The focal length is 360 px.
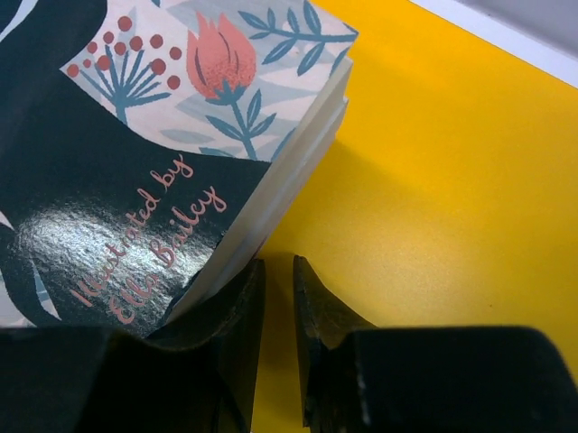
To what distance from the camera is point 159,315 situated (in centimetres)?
8.6

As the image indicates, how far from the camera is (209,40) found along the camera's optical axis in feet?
0.272

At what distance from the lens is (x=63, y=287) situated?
0.291ft

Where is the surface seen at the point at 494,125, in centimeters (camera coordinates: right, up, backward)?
(8.6, 3.9, -14.9)

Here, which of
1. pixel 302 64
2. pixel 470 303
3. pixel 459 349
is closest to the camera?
pixel 459 349

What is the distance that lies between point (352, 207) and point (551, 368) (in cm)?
12.0

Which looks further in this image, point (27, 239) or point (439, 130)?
point (439, 130)

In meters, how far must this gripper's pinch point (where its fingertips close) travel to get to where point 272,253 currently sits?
0.006

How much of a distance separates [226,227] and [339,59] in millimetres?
47

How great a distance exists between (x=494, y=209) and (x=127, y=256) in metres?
0.139

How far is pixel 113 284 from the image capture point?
88 mm

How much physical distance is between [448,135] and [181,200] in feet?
0.382

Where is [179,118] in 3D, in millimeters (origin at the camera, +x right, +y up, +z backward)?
(-27, 24, -85)

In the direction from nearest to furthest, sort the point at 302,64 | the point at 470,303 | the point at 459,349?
the point at 459,349 → the point at 302,64 → the point at 470,303

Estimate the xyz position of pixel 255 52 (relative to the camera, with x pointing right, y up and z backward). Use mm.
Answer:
(-8, 39, -82)

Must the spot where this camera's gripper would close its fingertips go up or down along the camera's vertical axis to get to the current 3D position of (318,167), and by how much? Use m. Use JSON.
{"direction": "up", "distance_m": 0.041}

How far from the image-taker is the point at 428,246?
14.7 cm

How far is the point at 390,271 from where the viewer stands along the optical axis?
14.8 centimetres

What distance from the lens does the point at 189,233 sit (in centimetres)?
8.5

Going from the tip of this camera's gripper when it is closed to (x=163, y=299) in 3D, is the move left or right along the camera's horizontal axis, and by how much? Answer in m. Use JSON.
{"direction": "left", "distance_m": 0.025}

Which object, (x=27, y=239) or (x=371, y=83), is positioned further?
(x=371, y=83)

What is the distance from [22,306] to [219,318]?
0.052 m

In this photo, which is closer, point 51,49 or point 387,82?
point 51,49

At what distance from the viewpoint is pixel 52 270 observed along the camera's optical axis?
0.089 meters

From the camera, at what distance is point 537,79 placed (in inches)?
5.90

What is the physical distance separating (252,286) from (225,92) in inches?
2.24

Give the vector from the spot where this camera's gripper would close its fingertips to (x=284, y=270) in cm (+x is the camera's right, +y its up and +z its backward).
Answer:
(0.2, -0.2, -0.2)
